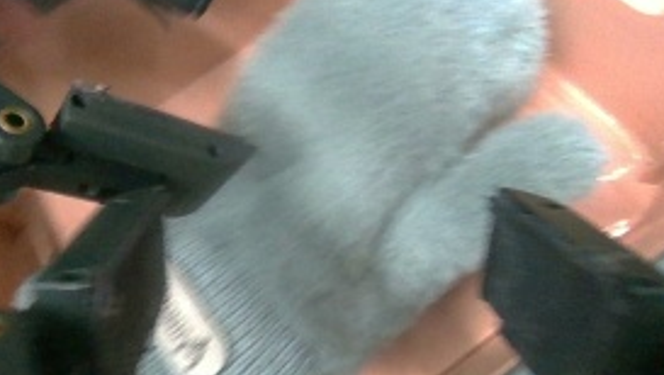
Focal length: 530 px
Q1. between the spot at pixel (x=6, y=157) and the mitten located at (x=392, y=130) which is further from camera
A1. the mitten located at (x=392, y=130)

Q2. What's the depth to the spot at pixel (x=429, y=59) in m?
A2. approximately 0.17 metres

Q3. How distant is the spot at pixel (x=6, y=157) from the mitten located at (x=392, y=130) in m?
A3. approximately 0.11 metres

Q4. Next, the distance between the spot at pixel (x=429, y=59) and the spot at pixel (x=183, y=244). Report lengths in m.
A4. approximately 0.10 metres

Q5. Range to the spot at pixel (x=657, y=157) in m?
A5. approximately 0.22 metres

